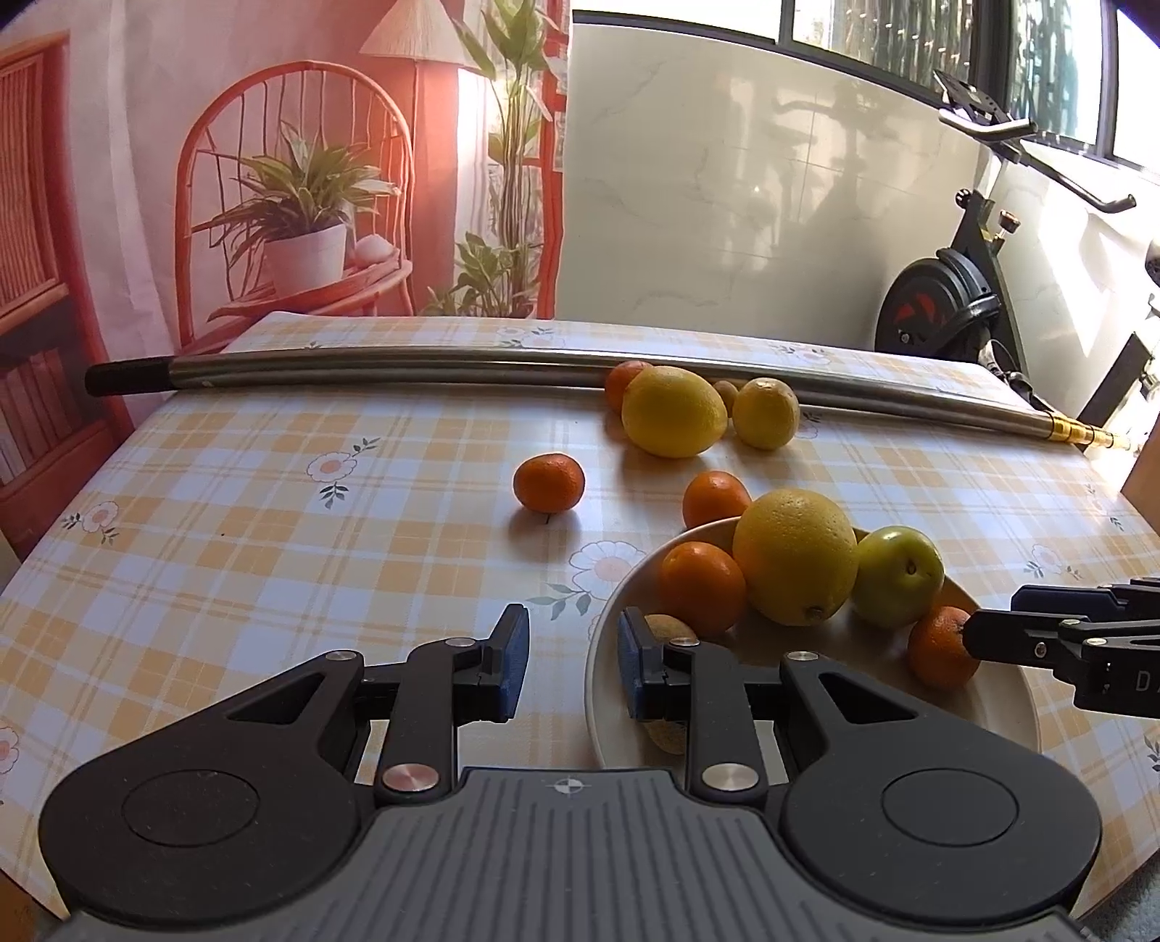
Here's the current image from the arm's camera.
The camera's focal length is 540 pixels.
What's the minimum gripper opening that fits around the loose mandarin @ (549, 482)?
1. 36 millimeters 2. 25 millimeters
1. 36 millimeters
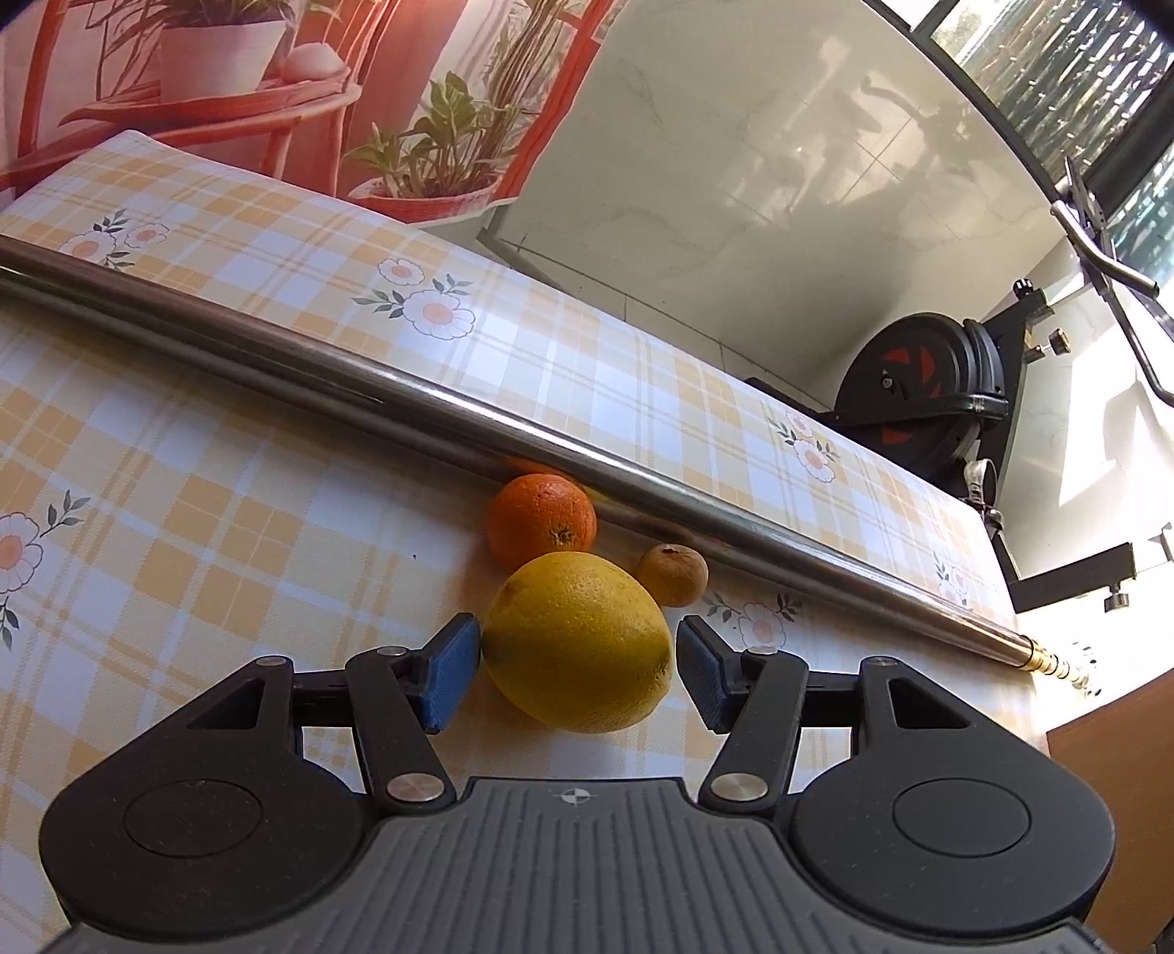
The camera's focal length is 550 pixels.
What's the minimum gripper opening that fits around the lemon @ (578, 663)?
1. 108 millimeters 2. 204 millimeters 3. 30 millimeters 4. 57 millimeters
4. 57 millimeters
